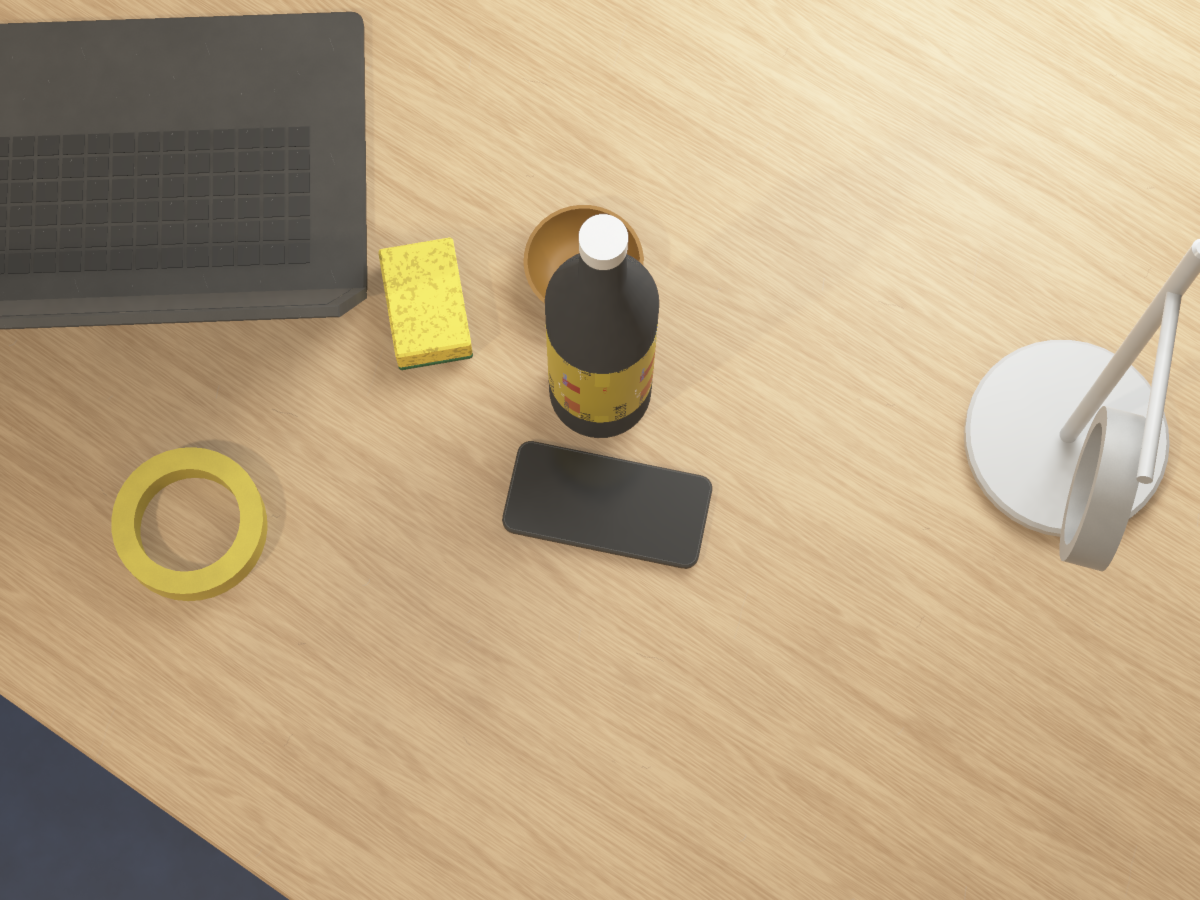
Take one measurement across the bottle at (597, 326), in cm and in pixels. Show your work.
Real size ≈ 7.3 cm
Opposite edges: (546, 326), (657, 326)
Apparent size = 657 - 546 = 111 px
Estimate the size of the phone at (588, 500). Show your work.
Real size ≈ 14.5 cm
Opposite edges: (510, 485), (705, 524)
Apparent size = sqrt((705 - 510)^2 + (524 - 485)^2) = 199 px
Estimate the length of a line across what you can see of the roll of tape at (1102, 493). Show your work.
Real size ≈ 9.4 cm
Opposite edges: (1083, 565), (1124, 411)
Apparent size = sqrt((1124 - 1083)^2 + (565 - 411)^2) = 159 px
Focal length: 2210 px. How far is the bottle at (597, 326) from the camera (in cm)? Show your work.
Distance = focal length * real size / apparent size = 2210 * 7.3 / 111 = 145.3 cm
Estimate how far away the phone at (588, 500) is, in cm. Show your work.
Distance = focal length * real size / apparent size = 2210 * 14.5 / 199 = 161.0 cm
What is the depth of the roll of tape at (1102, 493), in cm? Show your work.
Distance = focal length * real size / apparent size = 2210 * 9.4 / 159 = 130.7 cm
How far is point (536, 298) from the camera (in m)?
1.655
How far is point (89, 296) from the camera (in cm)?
164.1
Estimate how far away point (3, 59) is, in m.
1.695
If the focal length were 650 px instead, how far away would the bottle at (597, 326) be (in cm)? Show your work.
Distance = focal length * real size / apparent size = 650 * 7.3 / 111 = 42.7 cm
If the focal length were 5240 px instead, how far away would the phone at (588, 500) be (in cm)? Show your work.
Distance = focal length * real size / apparent size = 5240 * 14.5 / 199 = 381.8 cm
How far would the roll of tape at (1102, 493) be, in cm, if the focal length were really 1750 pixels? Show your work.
Distance = focal length * real size / apparent size = 1750 * 9.4 / 159 = 103.5 cm
